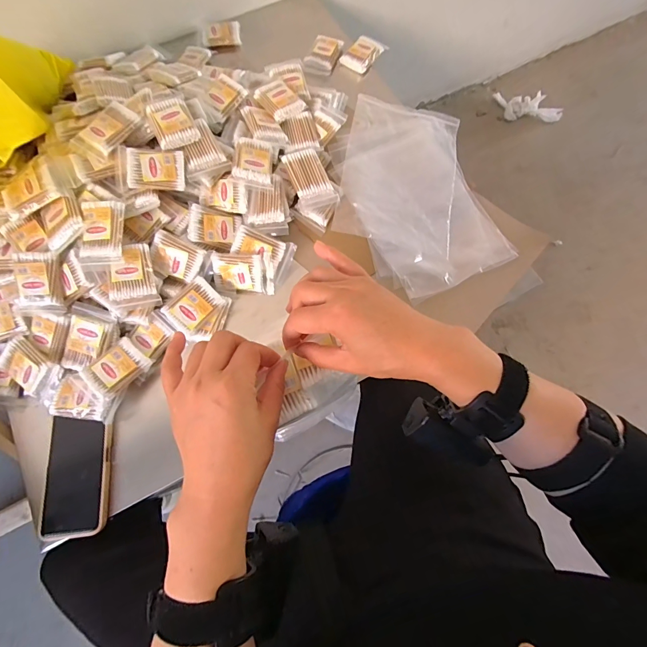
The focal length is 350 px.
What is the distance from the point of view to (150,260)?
497 millimetres

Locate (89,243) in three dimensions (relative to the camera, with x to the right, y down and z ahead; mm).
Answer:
(-308, -106, 464)

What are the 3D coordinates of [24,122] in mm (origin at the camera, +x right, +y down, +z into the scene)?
(-412, -278, 487)

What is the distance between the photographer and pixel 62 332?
487 mm

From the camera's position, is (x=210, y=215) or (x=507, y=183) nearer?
(x=210, y=215)

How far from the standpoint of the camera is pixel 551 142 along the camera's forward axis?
130.6 centimetres

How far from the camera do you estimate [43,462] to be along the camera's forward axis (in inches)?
18.47

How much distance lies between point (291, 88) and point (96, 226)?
402 millimetres

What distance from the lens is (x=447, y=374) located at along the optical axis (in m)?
0.250

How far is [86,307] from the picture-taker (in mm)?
491

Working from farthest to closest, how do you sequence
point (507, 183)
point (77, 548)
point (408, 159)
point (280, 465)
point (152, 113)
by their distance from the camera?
point (507, 183) > point (280, 465) > point (408, 159) > point (152, 113) > point (77, 548)

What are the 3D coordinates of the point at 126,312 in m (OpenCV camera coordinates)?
(-0.275, -0.015, 0.494)

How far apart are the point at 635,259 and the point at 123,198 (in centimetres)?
141.6

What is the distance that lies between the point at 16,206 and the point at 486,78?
1617 mm

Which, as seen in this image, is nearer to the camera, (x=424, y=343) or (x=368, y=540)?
(x=424, y=343)

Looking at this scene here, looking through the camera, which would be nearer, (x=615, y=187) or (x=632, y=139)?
(x=615, y=187)

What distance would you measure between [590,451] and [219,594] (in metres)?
0.259

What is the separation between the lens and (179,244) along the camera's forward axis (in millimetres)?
505

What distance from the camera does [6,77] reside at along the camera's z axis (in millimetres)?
558

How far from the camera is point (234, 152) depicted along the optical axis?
21.26 inches

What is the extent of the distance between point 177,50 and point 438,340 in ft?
2.790

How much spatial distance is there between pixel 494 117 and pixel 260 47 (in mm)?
1008

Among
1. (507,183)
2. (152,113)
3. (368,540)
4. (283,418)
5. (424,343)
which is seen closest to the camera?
(424,343)
